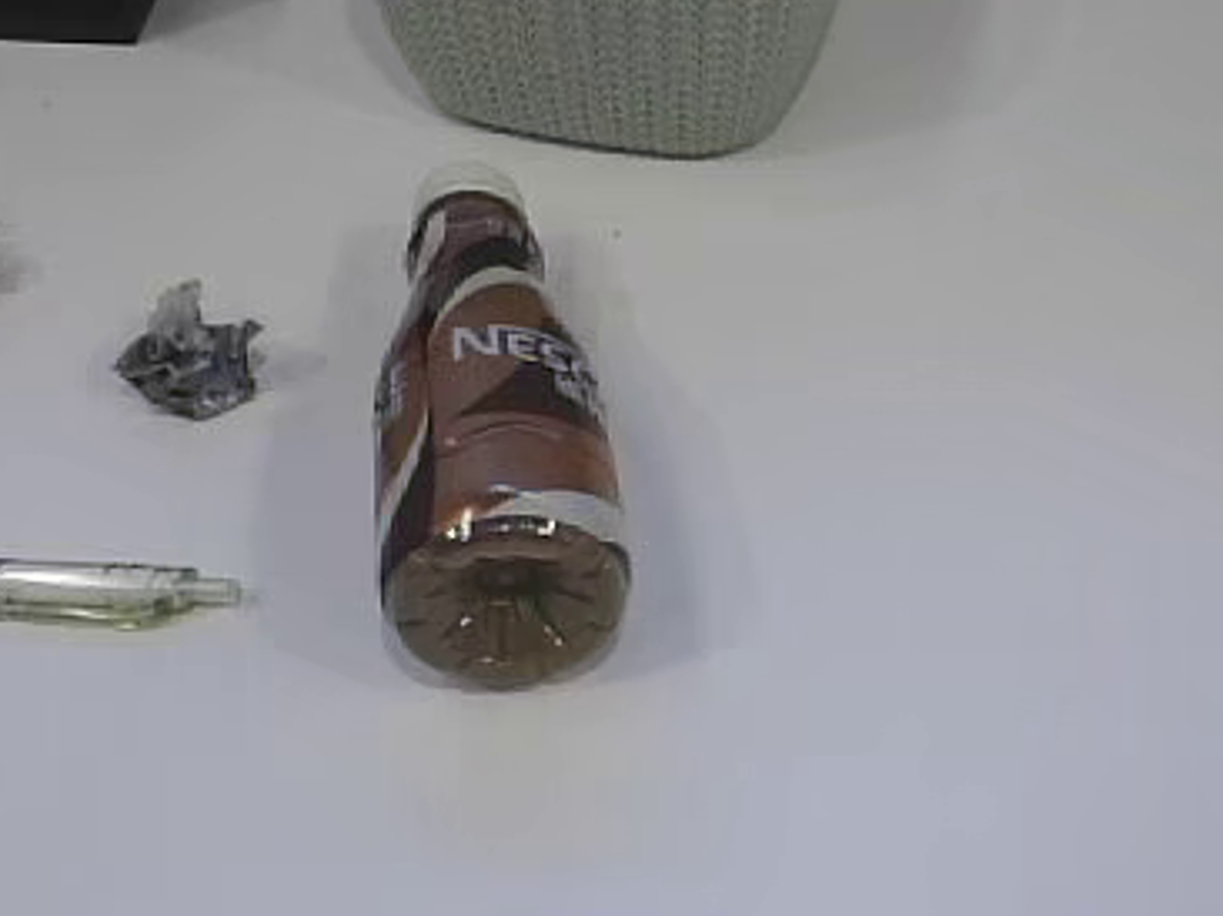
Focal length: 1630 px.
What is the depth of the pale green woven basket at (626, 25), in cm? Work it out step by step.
Physical span ≈ 13.8 cm
Edges: (389, 28), (827, 28)
Span in pixels = 827 − 389 = 438 px
Depth = focal length × physical span / span in pixels = 1630 × 13.8 / 438 = 51.4 cm
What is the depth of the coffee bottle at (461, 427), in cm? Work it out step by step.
Physical span ≈ 5.3 cm
Edges: (379, 427), (603, 427)
Span in pixels = 603 − 379 = 224 px
Depth = focal length × physical span / span in pixels = 1630 × 5.3 / 224 = 38.6 cm
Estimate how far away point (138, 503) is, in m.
0.434
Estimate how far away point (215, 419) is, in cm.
45.4
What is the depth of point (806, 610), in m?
0.424
